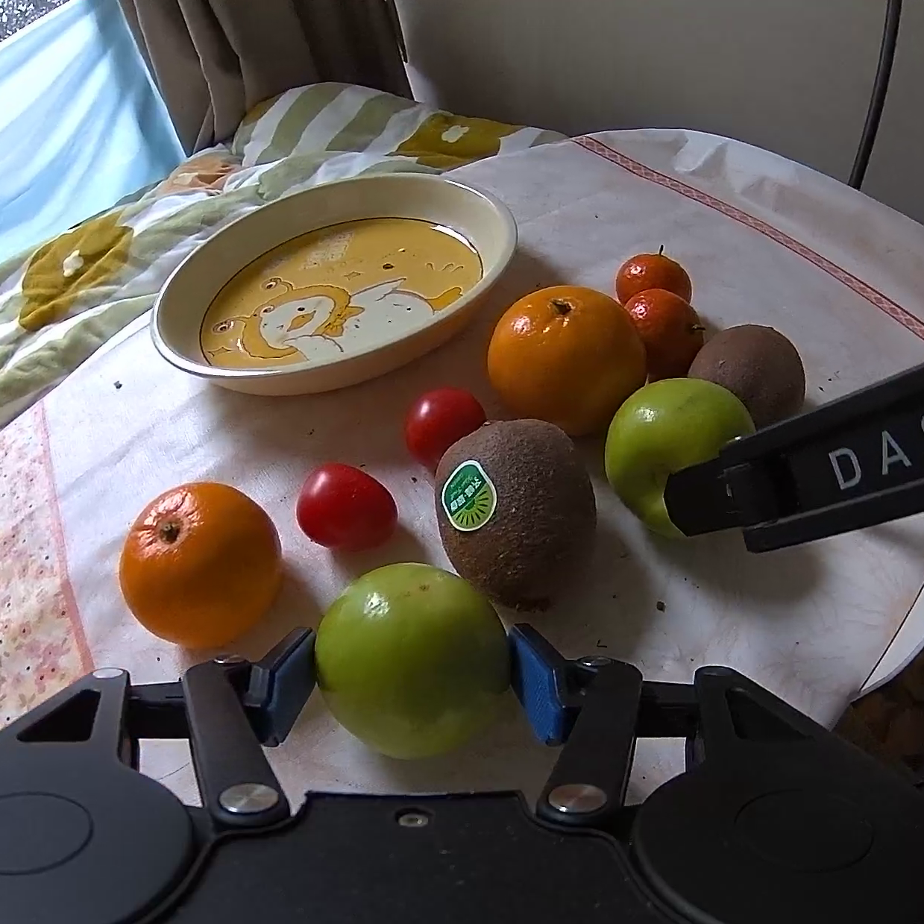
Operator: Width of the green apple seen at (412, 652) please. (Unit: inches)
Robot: Probably around 1.9 in.
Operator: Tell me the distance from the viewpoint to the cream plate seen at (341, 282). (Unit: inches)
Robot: It's roughly 11.7 in from the lens.
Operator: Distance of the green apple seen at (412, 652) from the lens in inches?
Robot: Looks like 4.8 in.
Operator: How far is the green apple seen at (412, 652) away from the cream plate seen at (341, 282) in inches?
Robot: The distance is about 9.6 in.
